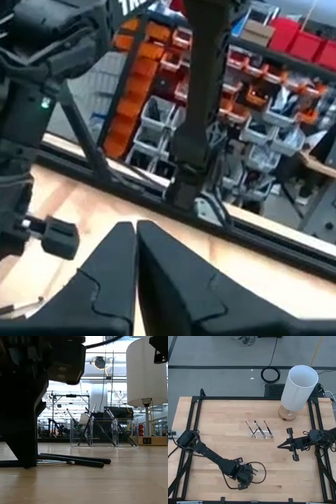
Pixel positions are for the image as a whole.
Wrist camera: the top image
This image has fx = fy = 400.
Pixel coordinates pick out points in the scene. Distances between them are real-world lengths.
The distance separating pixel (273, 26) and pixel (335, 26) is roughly 264 centimeters.
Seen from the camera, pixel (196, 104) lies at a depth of 61 centimeters.
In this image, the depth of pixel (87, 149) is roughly 67 centimeters.
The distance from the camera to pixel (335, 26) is 438 centimeters.
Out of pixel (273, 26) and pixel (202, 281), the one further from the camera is pixel (273, 26).
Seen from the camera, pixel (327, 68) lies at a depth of 212 centimeters.
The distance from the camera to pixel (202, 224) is 70 centimeters.
